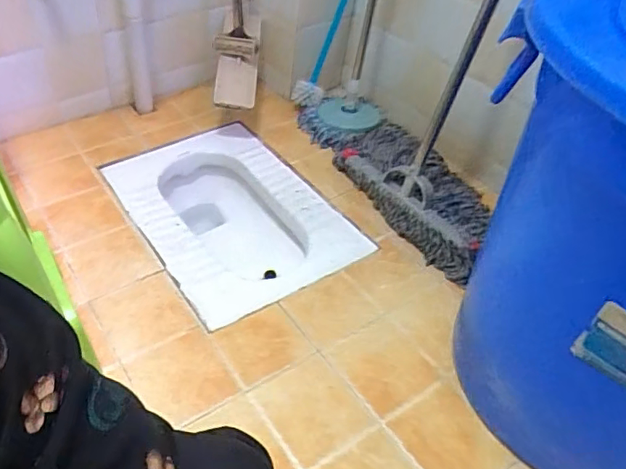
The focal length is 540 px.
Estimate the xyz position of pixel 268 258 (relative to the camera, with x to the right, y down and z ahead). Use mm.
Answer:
(-106, 55, 1252)

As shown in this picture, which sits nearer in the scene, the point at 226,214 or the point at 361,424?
the point at 361,424

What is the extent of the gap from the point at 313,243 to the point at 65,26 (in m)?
0.74

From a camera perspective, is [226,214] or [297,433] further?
[226,214]

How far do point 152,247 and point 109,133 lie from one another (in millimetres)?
366

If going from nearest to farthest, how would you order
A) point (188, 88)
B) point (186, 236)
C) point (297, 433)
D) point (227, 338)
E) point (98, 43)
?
point (297, 433) < point (227, 338) < point (186, 236) < point (98, 43) < point (188, 88)

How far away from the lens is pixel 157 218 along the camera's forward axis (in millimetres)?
1135

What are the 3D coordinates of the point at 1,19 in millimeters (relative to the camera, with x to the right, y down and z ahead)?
(-656, -454, 1043)

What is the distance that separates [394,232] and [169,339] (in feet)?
1.70

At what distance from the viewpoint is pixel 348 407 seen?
86.5 centimetres

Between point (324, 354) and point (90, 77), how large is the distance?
870mm

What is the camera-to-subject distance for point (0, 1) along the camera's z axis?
102.2 centimetres

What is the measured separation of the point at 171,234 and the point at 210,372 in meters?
0.35

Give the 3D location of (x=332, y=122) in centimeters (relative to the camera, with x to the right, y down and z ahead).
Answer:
(4.5, -28.0, 135.4)

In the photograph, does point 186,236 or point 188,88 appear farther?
point 188,88

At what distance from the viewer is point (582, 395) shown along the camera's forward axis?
792mm

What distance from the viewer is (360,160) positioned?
126.7 centimetres

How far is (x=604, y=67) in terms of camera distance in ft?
1.94

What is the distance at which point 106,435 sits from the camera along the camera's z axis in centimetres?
29.0

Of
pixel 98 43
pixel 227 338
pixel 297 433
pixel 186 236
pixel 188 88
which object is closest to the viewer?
pixel 297 433

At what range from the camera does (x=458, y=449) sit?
85.4 centimetres

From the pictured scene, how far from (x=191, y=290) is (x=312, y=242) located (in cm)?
29.0

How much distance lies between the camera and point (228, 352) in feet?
2.98
